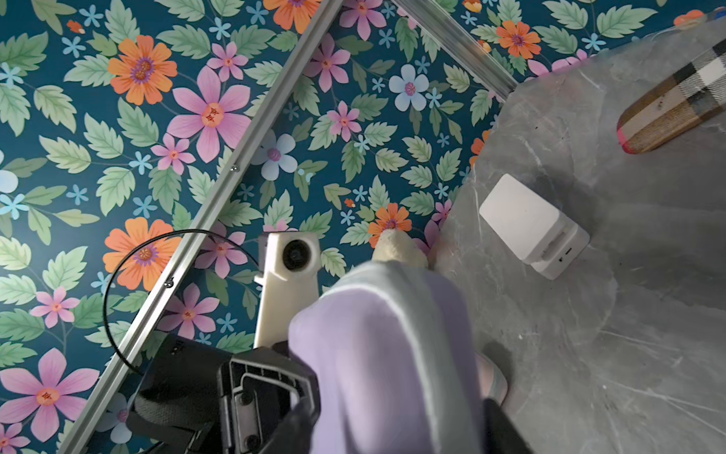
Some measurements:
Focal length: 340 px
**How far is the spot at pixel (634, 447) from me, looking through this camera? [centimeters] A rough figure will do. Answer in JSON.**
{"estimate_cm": 26}

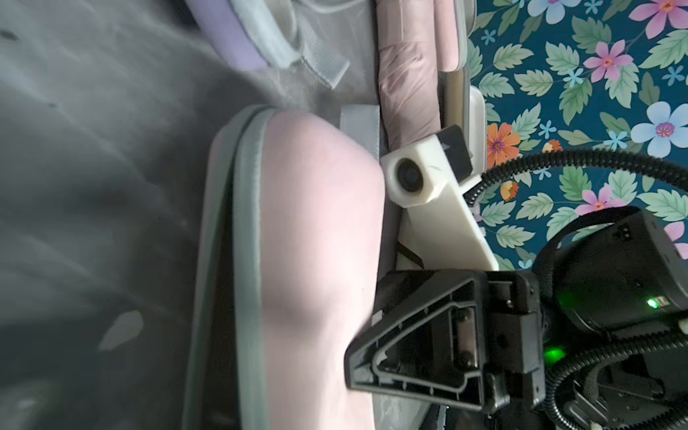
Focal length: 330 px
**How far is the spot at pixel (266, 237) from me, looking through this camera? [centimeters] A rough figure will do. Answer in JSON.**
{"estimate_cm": 10}

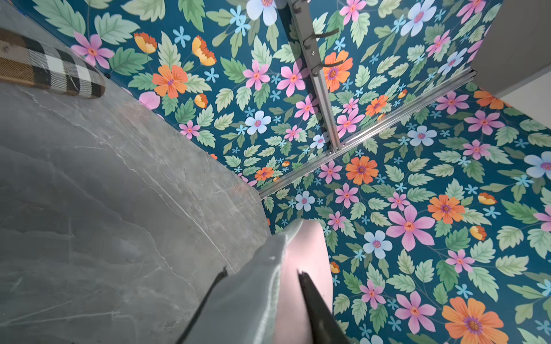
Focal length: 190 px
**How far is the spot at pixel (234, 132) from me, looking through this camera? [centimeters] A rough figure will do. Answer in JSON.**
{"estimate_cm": 61}

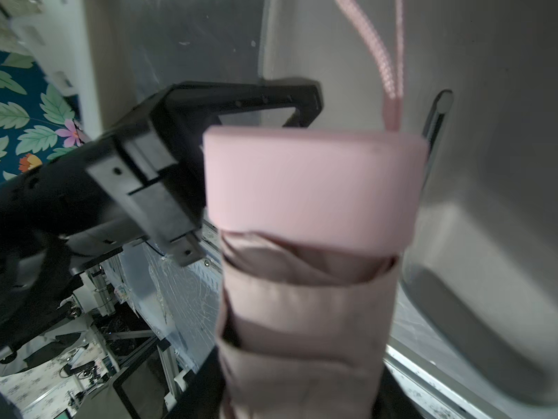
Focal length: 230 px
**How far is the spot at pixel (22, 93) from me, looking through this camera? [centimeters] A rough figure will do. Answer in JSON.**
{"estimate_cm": 46}

